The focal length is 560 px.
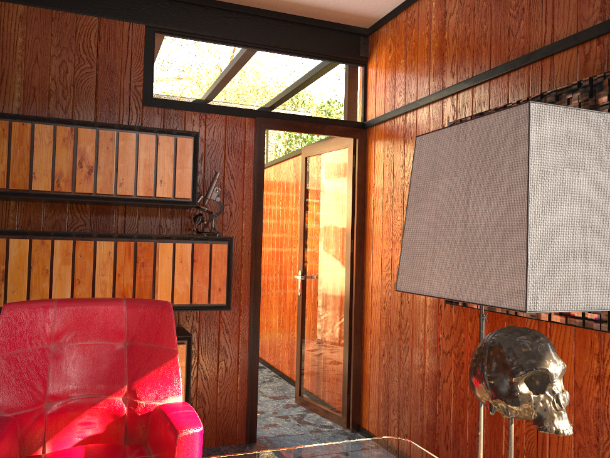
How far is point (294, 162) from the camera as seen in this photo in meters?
4.82

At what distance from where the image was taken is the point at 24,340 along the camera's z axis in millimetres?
1823

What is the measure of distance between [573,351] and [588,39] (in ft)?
3.68

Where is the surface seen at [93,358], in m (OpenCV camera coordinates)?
(-0.75, 0.46, 1.98)

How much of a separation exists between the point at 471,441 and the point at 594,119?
2.11 m

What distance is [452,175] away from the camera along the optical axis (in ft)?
2.86

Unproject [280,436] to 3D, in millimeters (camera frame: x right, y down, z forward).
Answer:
(-150, 1265, 3404)

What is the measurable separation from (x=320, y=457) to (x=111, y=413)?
896mm

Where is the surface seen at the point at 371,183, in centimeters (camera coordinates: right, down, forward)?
(42, -29, 350)

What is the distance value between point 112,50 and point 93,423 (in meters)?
2.00

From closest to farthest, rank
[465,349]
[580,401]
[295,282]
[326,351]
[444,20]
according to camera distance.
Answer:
[580,401] → [465,349] → [444,20] → [326,351] → [295,282]

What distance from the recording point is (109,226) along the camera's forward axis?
3008mm

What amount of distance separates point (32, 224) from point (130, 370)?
132 cm

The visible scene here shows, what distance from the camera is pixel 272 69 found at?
3390 millimetres

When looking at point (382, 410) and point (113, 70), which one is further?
point (382, 410)

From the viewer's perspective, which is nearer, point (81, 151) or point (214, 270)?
point (81, 151)

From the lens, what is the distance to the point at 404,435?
3048 mm

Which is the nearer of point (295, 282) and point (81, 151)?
point (81, 151)

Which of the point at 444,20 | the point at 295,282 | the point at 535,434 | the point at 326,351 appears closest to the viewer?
the point at 535,434

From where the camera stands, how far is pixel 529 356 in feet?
2.81

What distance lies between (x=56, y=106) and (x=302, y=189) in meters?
1.82

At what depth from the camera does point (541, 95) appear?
212 centimetres

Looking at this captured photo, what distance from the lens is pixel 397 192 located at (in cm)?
321
